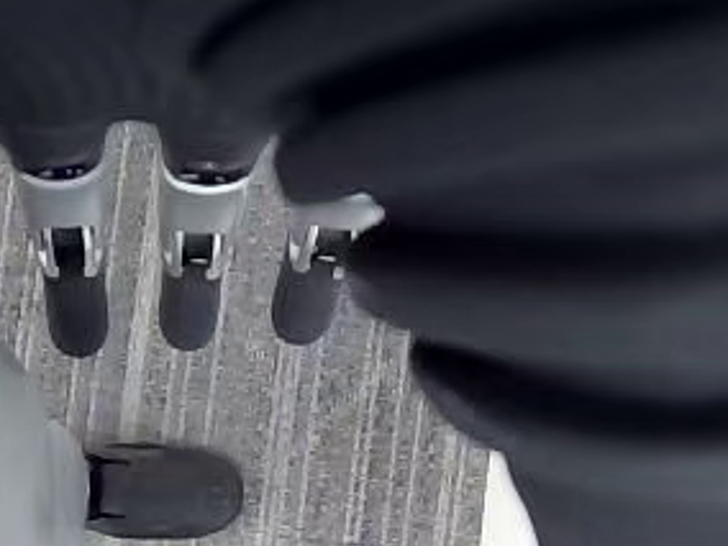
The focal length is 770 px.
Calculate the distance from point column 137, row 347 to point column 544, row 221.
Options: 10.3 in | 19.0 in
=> 19.0 in
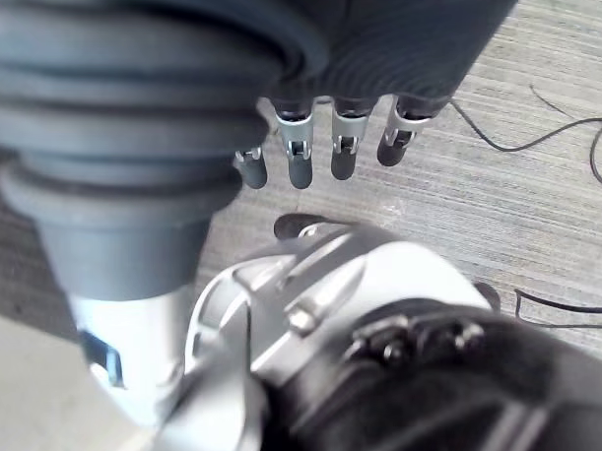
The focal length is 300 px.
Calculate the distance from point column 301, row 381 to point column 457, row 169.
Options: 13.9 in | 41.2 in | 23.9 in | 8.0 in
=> 23.9 in
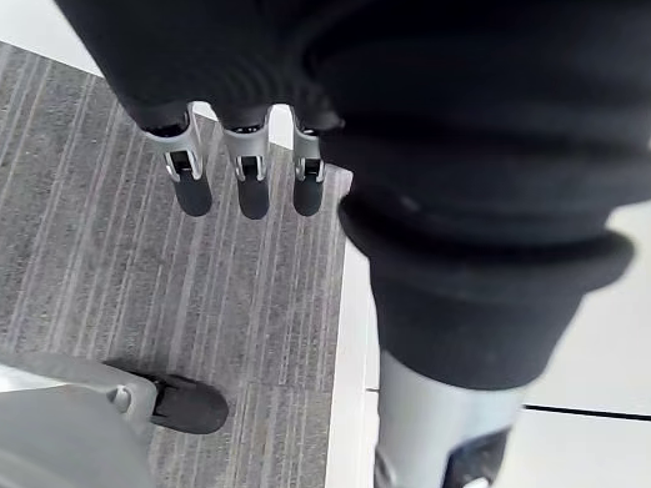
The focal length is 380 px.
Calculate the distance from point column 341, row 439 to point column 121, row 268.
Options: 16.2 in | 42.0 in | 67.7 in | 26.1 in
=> 16.2 in
